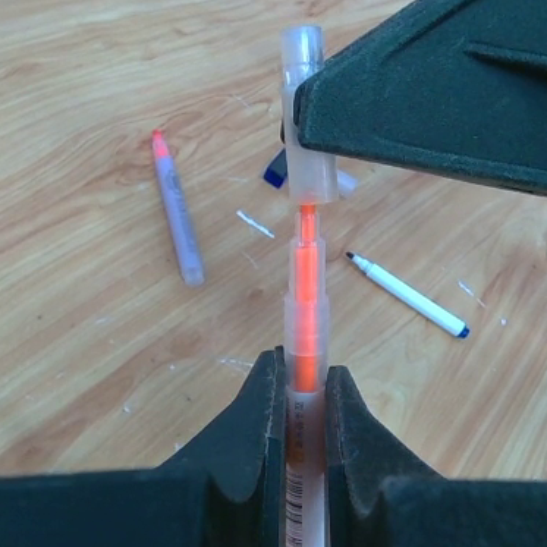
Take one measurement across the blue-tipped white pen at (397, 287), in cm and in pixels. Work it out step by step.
Physical size ≈ 8.8 cm
Edges: (346, 253), (468, 335)
Size in pixels = √((468 - 346)² + (335 - 253)²) = 147 px
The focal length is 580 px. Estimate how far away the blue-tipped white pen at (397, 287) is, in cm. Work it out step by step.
Distance = focal length · physical size / size in pixels = 580 · 8.8 / 147 = 34.7 cm
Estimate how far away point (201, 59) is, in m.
0.392
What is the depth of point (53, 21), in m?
0.359
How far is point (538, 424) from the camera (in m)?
0.340
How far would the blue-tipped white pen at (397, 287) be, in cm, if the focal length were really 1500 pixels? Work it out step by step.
Distance = focal length · physical size / size in pixels = 1500 · 8.8 / 147 = 89.8 cm
